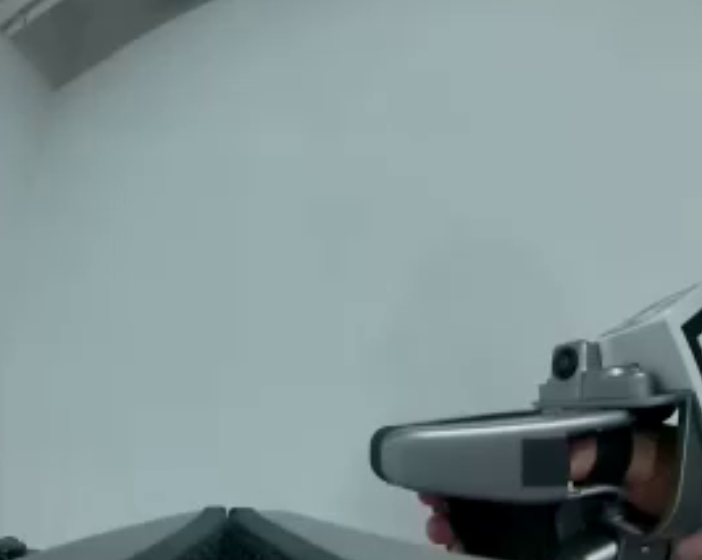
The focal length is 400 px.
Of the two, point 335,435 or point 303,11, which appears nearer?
point 335,435

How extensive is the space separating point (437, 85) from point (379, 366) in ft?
2.149

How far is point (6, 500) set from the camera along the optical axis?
2.506ft

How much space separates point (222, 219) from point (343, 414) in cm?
53.0

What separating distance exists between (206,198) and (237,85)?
36.6 cm

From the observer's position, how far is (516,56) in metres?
0.916

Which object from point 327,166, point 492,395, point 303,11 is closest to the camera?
point 492,395

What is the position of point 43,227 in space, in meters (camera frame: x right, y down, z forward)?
(-0.990, -0.201, 1.042)

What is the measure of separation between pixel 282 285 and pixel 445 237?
0.342 meters

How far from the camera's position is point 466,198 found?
2.726ft

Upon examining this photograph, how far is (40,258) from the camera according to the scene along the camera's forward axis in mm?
999

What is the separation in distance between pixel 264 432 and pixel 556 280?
2.058 ft

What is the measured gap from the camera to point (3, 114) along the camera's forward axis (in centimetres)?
102.1

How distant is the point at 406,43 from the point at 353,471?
100.2cm

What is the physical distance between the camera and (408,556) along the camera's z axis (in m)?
0.078

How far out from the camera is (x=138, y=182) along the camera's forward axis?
100.8 centimetres

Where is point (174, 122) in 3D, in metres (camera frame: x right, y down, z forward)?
(-0.490, -0.480, 1.053)

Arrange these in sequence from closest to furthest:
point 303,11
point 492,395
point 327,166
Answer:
1. point 492,395
2. point 327,166
3. point 303,11

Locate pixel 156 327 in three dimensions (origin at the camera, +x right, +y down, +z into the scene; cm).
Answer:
(-45.6, 11.0, 85.6)

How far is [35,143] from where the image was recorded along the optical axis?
116.3 cm

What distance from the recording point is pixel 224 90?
3.439 feet

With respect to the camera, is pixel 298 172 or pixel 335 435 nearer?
pixel 335 435

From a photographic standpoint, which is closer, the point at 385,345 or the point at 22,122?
the point at 385,345
